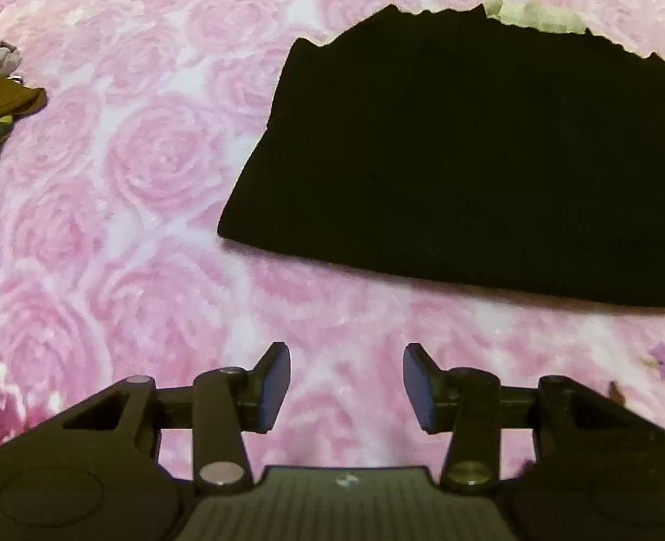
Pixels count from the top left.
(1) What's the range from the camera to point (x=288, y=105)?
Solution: Approx. 322 mm
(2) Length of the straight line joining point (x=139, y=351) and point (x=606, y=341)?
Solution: Approx. 315 mm
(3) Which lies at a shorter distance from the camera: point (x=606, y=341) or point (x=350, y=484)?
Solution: Point (x=350, y=484)
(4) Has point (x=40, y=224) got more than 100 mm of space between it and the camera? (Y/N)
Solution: Y
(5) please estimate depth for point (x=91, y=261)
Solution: Approx. 288 mm
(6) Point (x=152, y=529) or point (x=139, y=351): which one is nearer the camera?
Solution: Point (x=152, y=529)
